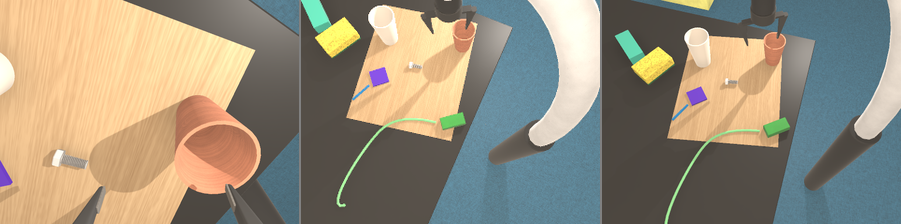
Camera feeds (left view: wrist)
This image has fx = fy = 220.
<question>How much distance separates the camera from the cup @ (213, 147)? (in inches)</question>
<answer>The camera is 9.0 in from the cup @ (213, 147).</answer>
<question>Tell me the distance from the viewpoint to the bolt @ (68, 160). (in inches)</question>
<answer>The bolt @ (68, 160) sits about 10.5 in away.</answer>
<question>Where along the depth axis is the surface at (51, 20), counting from the camera? (in inches)</question>
<answer>8.8 in, roughly.</answer>
<question>How far is the surface at (123, 148) from where the picture was taken? (in inches)</question>
<answer>10.9 in, roughly.</answer>
<question>What's the distance from my viewpoint to the surface at (77, 128)? (in inches)</question>
<answer>Somewhere near 10.5 in.</answer>
